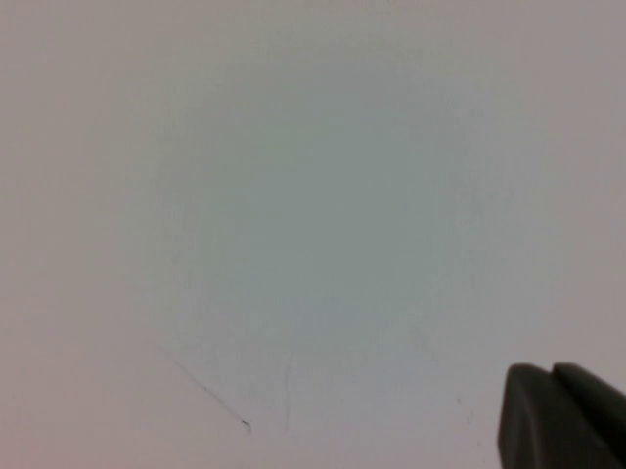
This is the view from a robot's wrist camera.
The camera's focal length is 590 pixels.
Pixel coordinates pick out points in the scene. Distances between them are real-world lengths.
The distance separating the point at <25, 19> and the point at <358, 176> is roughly 23.1 cm.
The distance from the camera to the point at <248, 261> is 36.9 cm.
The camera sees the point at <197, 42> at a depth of 37.0 cm.
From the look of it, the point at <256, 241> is 36.9 cm from the camera.
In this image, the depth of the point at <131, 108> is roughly 37.4 cm.
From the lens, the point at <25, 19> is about 37.5 cm away.
